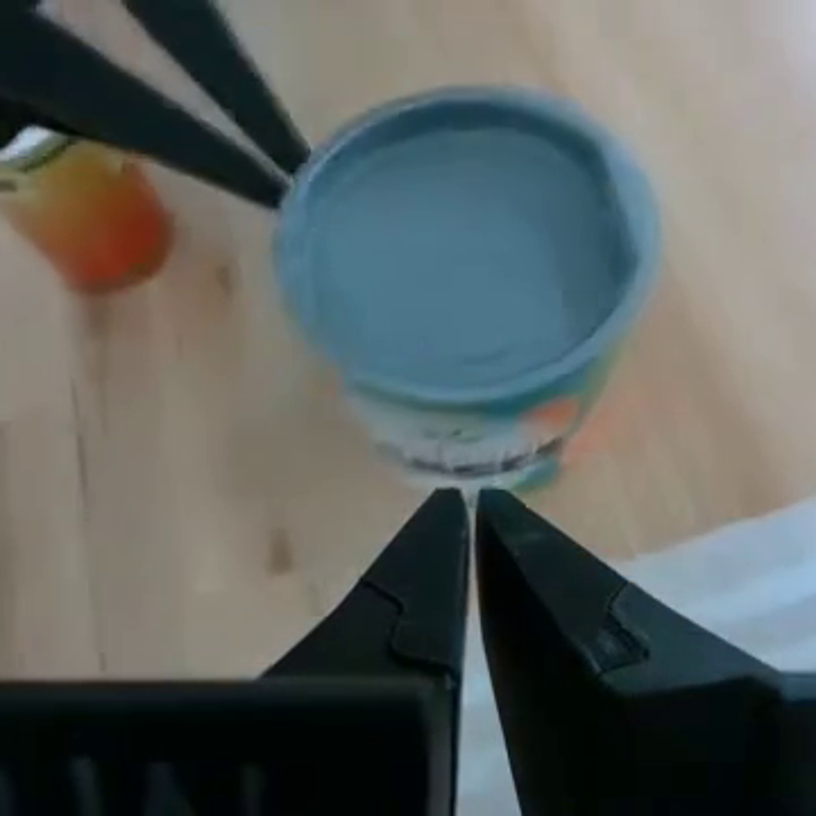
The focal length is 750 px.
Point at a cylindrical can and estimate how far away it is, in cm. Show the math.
Position in the image: (470, 225)
Endpoints: (291, 193), (612, 353)
Span in the image = √((612 − 291)² + (353 − 193)²) = 359 px
Physical span ≈ 6.3 cm
Depth = focal length × physical span / span in the image = 750 × 6.3 / 359 = 13.2 cm
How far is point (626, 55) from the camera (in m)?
0.417
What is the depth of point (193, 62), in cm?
13.5
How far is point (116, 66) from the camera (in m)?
0.132
